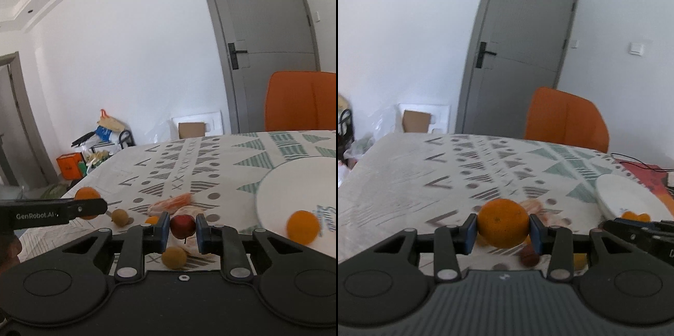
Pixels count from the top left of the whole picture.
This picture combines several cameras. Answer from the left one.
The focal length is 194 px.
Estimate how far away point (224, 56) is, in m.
1.36
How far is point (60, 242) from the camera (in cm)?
24.9
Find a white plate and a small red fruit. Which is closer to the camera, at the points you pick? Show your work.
White plate: pixel (308, 181), depth ≈ 23.8 cm
Small red fruit: pixel (182, 225), depth ≈ 12.3 cm
Comparison: 12.3 < 23.8
Answer: small red fruit
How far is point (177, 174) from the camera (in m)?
0.36
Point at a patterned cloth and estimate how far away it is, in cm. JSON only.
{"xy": [178, 165], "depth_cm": 40.1}
